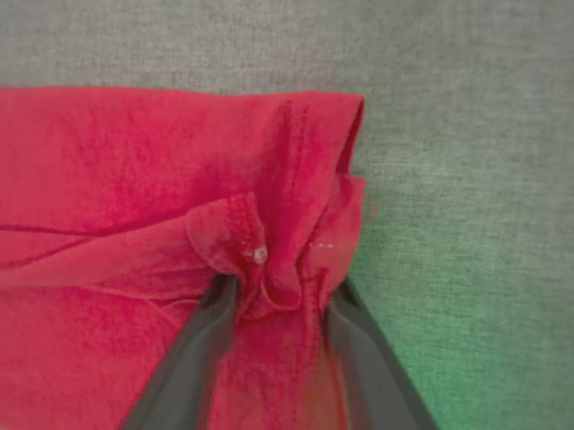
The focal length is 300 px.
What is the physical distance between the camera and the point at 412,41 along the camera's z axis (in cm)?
8.5

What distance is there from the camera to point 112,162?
9.6 cm

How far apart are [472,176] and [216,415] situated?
4.40 inches

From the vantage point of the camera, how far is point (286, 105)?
86 mm

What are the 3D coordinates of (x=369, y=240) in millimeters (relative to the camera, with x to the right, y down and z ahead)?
(24, 8, 89)

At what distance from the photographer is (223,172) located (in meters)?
0.091

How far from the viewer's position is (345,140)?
0.281 ft

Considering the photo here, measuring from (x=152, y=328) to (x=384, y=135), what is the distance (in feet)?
0.320

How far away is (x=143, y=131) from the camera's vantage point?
0.307 feet

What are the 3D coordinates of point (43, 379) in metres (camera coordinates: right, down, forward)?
(-0.094, 0.064, 0.107)

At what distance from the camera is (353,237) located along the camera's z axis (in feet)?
0.284

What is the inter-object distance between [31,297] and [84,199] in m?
0.045

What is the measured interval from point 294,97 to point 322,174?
24 millimetres

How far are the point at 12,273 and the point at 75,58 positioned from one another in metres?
0.081

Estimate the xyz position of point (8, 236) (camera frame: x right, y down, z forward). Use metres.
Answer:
(-0.102, 0.008, 0.101)

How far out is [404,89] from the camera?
0.086 metres

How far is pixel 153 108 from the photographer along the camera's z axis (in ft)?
0.305

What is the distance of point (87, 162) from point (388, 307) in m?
0.109
